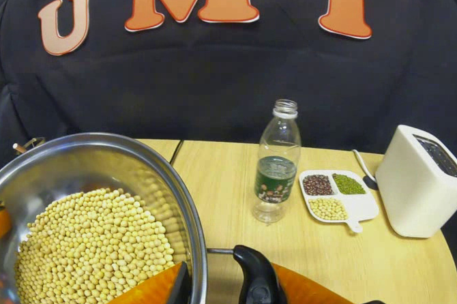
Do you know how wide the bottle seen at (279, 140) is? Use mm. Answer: 53 millimeters
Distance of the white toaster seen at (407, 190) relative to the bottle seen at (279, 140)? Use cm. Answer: 25.1 centimeters
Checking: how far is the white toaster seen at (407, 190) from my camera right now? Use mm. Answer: 265 millimeters
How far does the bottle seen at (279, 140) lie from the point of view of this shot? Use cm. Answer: 25.9 centimeters
